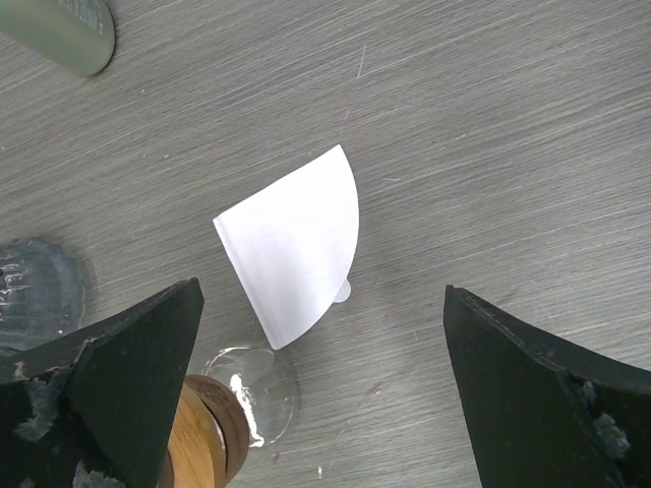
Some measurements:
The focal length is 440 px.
Seen from the camera, the surface at (118,164) lies at a depth of 0.384 m.
The range from the camera to the surface at (206,155) is 0.365 m.
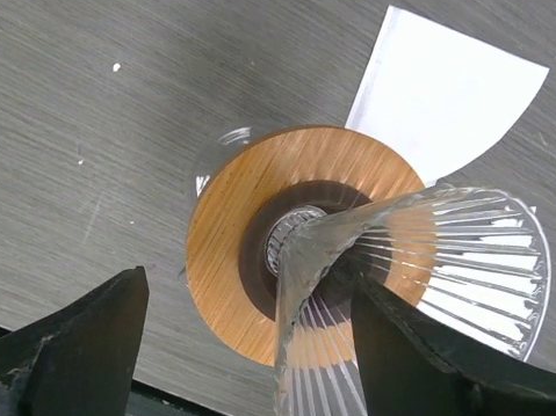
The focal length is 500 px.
Seen from the camera, the surface at (406,126) lies at a depth of 0.341 m.
The range from the camera to the surface at (478,43) is 0.335 m.
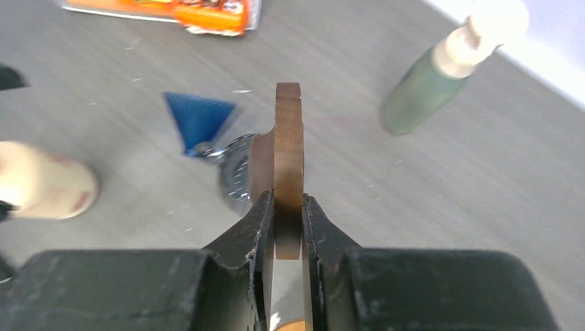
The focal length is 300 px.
Seen from the camera, the surface at (163,46) lies at a depth of 0.463 m.
The range from the camera to the surface at (92,67) is 0.450 m.
